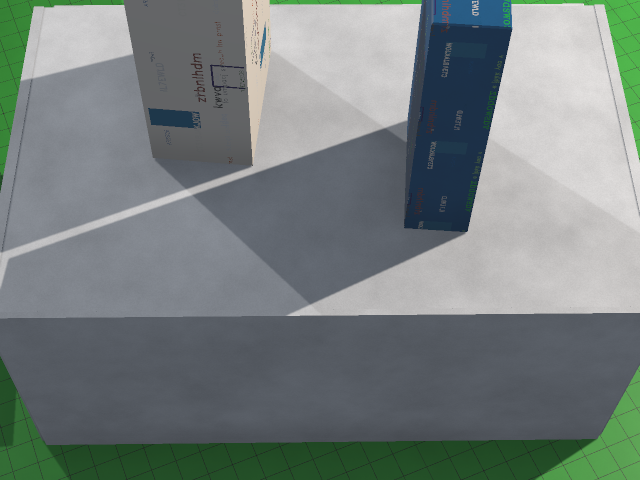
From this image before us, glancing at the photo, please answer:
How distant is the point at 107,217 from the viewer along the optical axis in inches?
25.37

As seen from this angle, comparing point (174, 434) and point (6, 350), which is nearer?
point (6, 350)

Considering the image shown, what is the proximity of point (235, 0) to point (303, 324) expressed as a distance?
0.184m

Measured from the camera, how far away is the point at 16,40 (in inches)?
37.91

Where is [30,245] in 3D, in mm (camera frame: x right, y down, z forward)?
(-168, 3, 633)

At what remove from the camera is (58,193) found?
25.73 inches

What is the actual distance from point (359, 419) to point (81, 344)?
19.8 cm

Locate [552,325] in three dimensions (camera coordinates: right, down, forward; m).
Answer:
(0.133, 0.049, 0.623)

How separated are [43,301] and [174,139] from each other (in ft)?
0.404

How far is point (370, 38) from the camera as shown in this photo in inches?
28.63

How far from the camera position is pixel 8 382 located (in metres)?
0.778

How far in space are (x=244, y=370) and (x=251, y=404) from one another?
0.048 m

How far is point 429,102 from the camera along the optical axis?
1.797 feet

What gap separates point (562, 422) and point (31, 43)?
1.428 feet

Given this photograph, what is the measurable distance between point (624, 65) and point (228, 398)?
48.7 cm

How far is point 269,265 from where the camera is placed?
2.057ft

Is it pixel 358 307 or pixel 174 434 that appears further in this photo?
pixel 174 434

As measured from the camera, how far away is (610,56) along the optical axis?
2.363 ft

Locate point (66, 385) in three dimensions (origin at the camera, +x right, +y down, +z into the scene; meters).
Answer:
(-0.157, 0.090, 0.677)

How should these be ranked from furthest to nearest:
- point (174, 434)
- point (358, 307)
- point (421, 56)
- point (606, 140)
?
point (174, 434)
point (606, 140)
point (358, 307)
point (421, 56)

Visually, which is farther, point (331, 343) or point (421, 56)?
point (331, 343)

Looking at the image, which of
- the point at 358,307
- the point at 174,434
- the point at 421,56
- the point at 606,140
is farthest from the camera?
the point at 174,434

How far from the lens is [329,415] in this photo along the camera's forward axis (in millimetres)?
720
